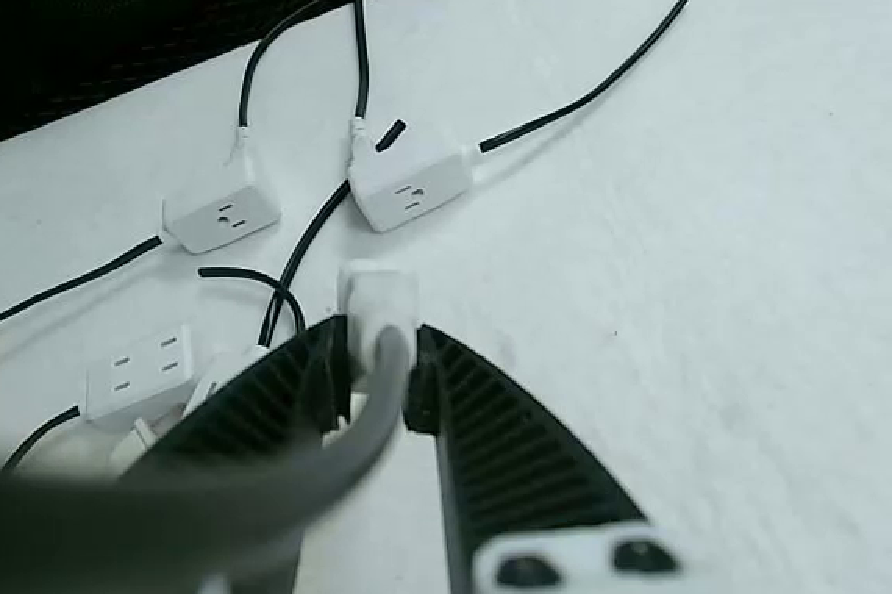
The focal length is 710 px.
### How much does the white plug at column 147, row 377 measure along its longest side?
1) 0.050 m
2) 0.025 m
1

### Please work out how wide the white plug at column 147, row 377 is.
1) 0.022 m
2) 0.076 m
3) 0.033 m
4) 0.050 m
3

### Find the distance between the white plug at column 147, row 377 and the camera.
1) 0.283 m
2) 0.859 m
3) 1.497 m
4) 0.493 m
1

